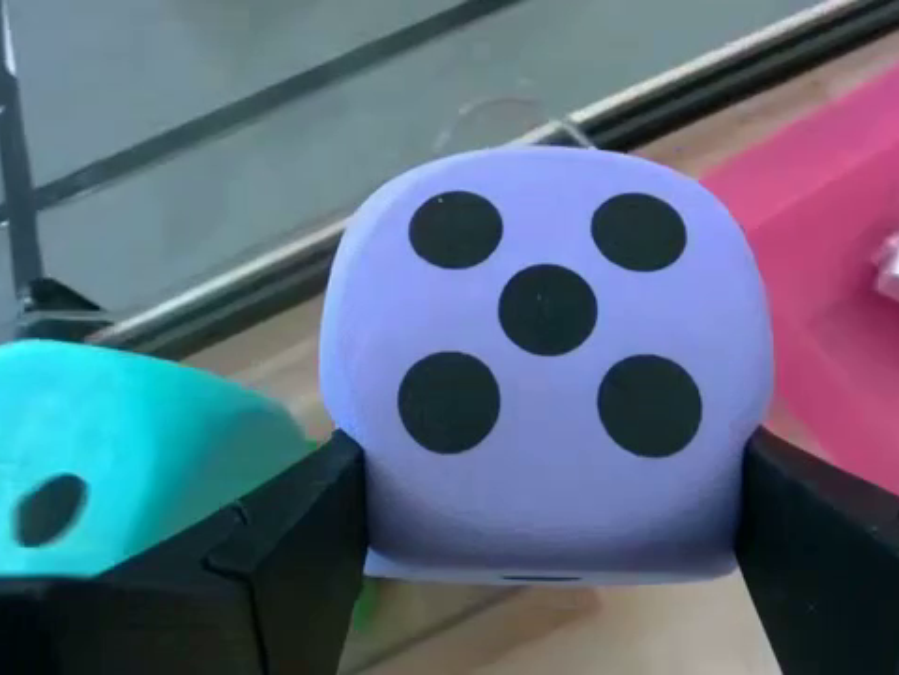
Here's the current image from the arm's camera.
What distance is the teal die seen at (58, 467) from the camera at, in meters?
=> It's roughly 0.145 meters from the lens.
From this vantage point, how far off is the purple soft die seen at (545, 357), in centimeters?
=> It's roughly 9.8 centimeters from the lens.
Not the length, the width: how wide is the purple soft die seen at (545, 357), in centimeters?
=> Around 7.5 centimeters across.
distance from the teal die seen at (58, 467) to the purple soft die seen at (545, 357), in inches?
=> Around 5.0 inches, point to point.
